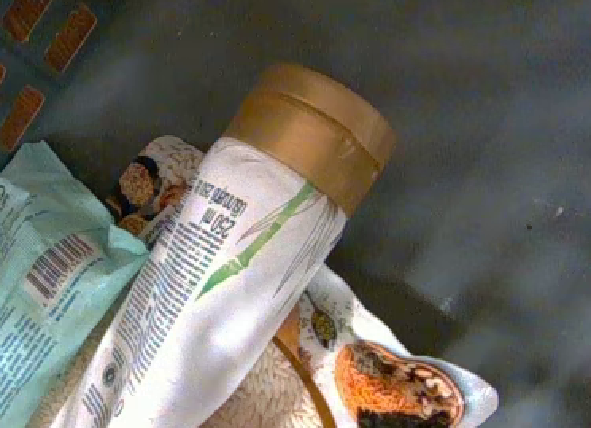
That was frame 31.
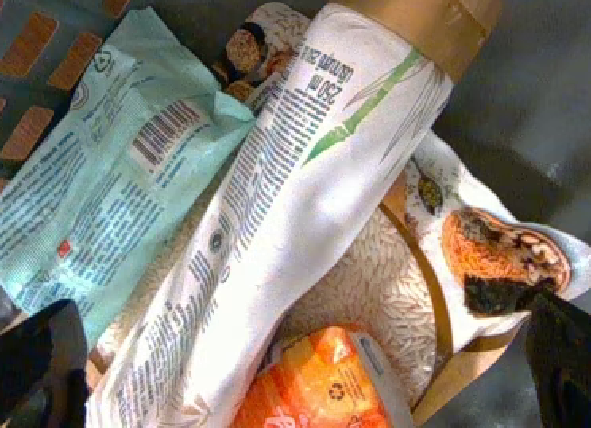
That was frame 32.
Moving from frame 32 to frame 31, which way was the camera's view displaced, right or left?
right
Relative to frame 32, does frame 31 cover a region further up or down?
up
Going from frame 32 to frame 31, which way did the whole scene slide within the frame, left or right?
left
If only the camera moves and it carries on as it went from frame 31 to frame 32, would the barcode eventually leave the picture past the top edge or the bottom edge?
the top edge
